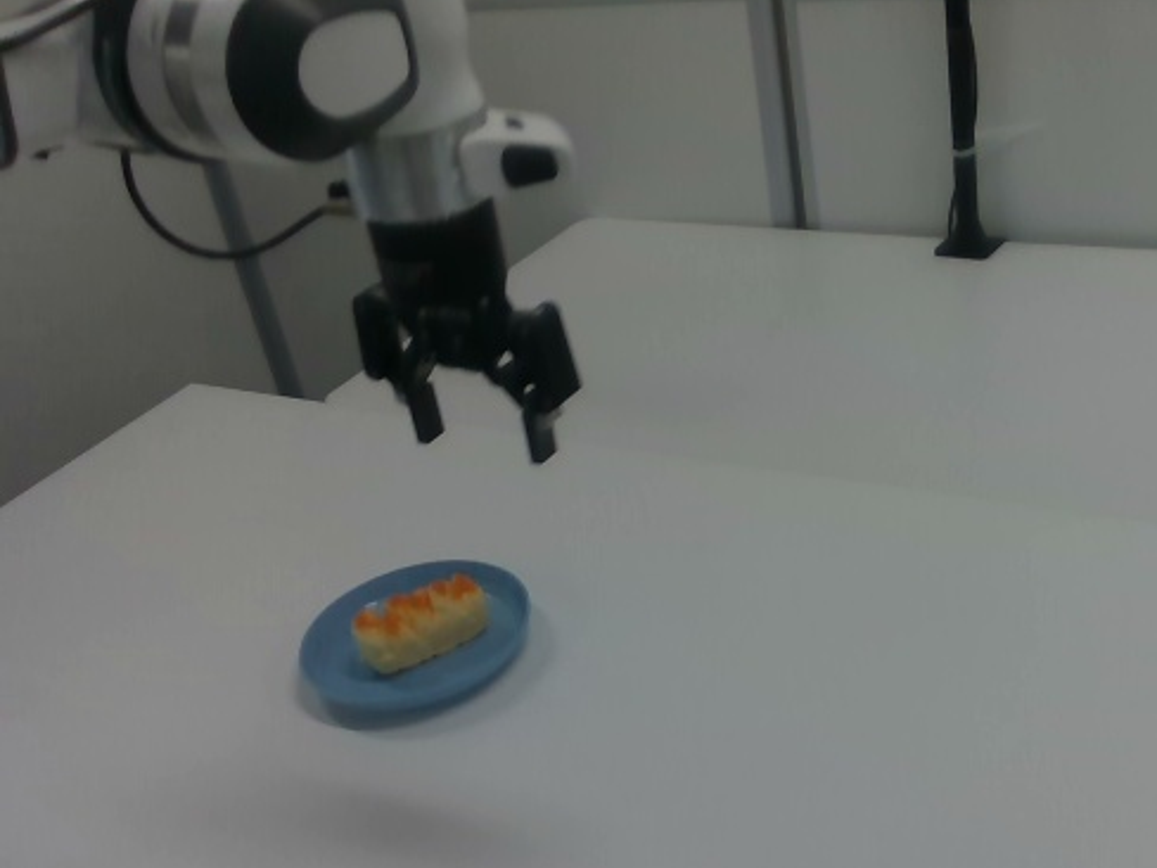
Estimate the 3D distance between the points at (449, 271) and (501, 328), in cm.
4.8
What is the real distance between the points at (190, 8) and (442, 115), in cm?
14.2
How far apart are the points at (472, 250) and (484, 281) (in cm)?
2.1
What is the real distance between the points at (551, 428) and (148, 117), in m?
0.290
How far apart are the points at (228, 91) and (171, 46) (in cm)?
4.2
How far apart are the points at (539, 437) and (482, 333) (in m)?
0.075
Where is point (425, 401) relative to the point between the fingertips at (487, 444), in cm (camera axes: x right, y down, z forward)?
-4.2, -2.8, 0.5
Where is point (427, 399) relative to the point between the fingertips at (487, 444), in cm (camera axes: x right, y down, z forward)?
-4.0, -3.0, 0.6
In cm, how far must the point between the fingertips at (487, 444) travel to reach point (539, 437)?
5.4
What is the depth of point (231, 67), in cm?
68.7
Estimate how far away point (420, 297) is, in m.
0.849
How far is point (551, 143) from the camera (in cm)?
83.1
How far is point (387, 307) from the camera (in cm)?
91.2
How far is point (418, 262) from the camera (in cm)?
83.7
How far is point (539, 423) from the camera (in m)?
0.902
